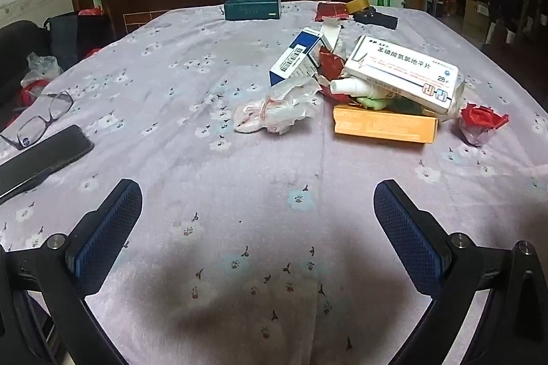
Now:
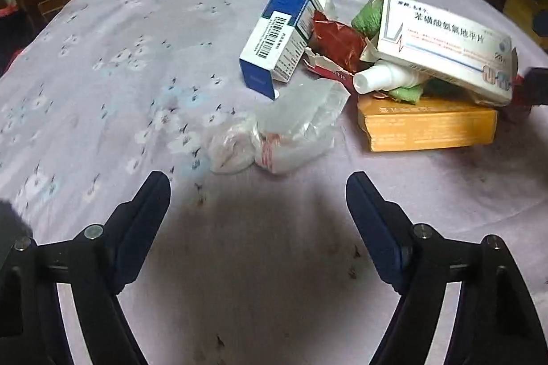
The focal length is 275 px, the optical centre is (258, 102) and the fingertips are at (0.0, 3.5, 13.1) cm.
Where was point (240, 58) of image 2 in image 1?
[270, 70]
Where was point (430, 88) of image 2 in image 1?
[392, 104]
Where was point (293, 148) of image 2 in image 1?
[277, 107]
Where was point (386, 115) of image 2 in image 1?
[347, 109]
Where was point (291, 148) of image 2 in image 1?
[278, 105]
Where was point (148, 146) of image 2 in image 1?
[196, 112]
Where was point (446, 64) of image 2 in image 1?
[393, 79]
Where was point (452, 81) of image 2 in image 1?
[398, 92]
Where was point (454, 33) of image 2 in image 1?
[406, 61]
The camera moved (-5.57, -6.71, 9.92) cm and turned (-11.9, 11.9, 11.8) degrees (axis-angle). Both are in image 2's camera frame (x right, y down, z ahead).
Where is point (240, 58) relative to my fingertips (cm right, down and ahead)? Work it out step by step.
Match in image 1: (270, 70)
Lens distortion: small
Without the rotation = (270, 70) rotated by (11.9, -11.9, -11.8) degrees = (198, 13)
Shift in y = 13 - 58 = -45 px
Pixels from centre = 13 - 102 = -89 px
Depth = (focal length * move down - pixels from centre * move ahead) / shift = (275 * (-6.71) - (-89) * 9.92) / (-45) = (-1845.25 - (-882.88)) / (-45) = -962.37 / (-45) = 21.4 cm
Right of the camera = (x - centre x) * depth / focal length = (240 - 258) * 21.4 / 275 = -1.4 cm
Down from the camera = (y - centre y) * depth / focal length = (58 - 102) * 21.4 / 275 = -3.4 cm
Offset = (right, down, depth) - fingertips = (-1.4, -3.4, 21.4) - (0.0, 3.5, 13.1) = (-1.4, -6.9, 8.3) cm
Is that point where the fingertips would close? no
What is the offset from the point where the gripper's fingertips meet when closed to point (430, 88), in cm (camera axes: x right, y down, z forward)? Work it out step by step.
Match in image 1: (392, 104)
Lens distortion: too large to triangulate
Estimated depth ≈ 18.1 cm
Right of the camera ≈ 13.2 cm
Down from the camera ≈ -1.0 cm
Offset = (right, down, depth) - fingertips = (13.2, -1.0, 18.1) - (0.0, 3.5, 13.1) = (13.2, -4.5, 5.0) cm
Is that point where the fingertips would close? no
